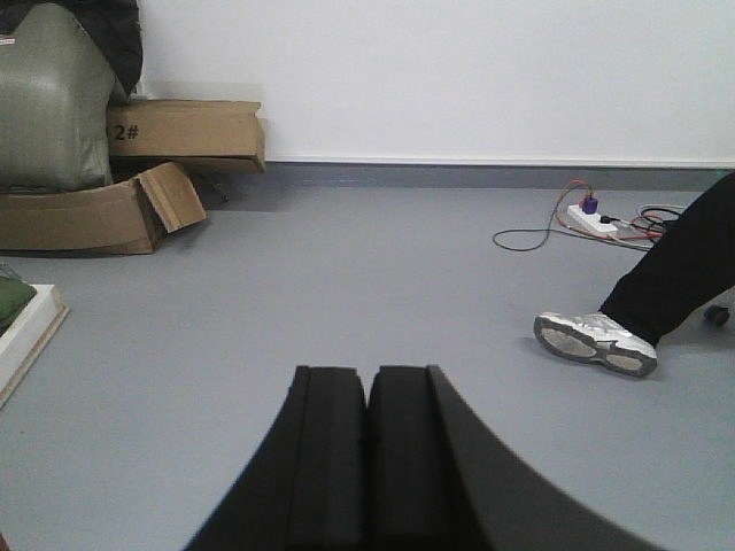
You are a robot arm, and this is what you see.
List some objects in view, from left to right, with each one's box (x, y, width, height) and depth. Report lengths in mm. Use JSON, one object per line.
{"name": "brown cardboard box", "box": [0, 163, 206, 91], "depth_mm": 1789}
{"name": "white shallow box", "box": [0, 285, 69, 123], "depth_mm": 1429}
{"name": "green bag", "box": [0, 1, 116, 191], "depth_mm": 1662}
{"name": "brown cardboard box", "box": [107, 100, 158, 72], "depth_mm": 1945}
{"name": "white sneaker", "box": [534, 312, 123, 66], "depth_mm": 1406}
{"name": "white power strip", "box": [567, 204, 50, 31], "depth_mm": 2072}
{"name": "black caster wheel", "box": [704, 305, 26, 22], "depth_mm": 1606}

